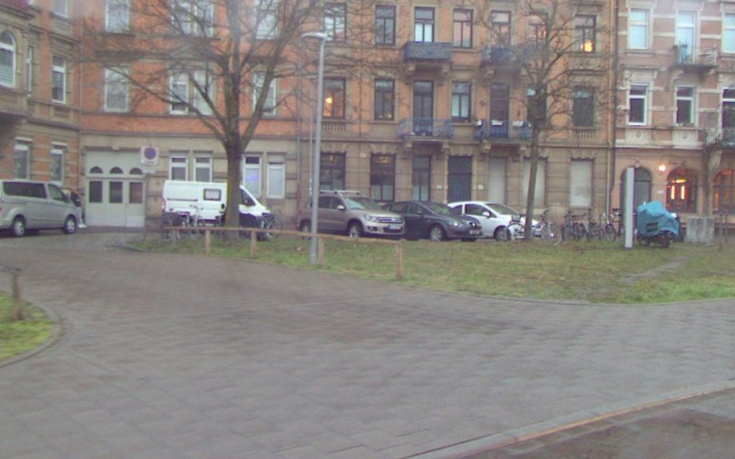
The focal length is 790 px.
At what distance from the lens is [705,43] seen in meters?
42.1

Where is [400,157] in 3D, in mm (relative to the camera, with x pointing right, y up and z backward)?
(1564, 3388, -39090)

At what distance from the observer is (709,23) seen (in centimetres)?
4212

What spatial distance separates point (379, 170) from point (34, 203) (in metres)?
21.0

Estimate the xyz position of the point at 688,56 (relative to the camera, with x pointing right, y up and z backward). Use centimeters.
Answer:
(1588, 834, -4100)

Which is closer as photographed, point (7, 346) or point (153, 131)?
point (7, 346)

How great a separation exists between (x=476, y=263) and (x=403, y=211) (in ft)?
27.3

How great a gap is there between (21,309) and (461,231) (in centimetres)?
1776

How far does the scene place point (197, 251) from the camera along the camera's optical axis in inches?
770

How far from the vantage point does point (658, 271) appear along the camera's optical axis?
17.9 metres

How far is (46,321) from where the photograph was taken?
8.65 m

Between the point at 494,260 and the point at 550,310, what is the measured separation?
26.5 feet

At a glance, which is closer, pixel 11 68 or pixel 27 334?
pixel 27 334

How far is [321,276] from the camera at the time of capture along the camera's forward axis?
1394cm

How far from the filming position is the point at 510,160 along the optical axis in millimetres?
40334

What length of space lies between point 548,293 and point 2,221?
20.0 m

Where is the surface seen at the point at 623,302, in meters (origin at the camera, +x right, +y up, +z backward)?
(3.65, -1.01, -11.81)

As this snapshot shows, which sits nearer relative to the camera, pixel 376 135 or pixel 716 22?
pixel 376 135

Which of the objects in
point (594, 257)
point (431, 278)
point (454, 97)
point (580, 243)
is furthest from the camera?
point (454, 97)

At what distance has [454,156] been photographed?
3990 centimetres

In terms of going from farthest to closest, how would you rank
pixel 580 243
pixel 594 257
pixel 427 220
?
1. pixel 427 220
2. pixel 580 243
3. pixel 594 257

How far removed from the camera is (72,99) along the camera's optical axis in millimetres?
35395

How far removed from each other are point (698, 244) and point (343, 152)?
17643 millimetres
